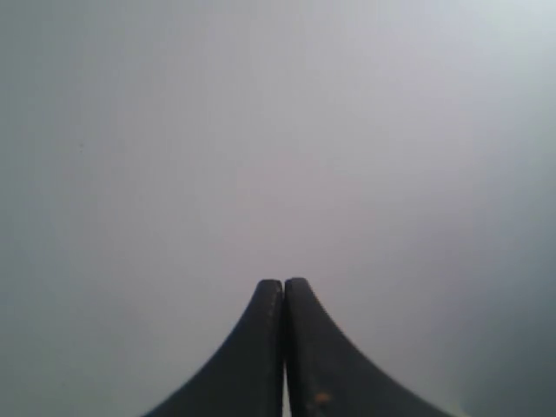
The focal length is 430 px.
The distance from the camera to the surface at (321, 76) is 57.5 cm.
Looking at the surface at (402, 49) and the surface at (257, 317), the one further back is the surface at (402, 49).
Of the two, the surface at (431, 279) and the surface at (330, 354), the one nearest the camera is the surface at (330, 354).
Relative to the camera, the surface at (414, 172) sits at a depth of 60.6 cm.
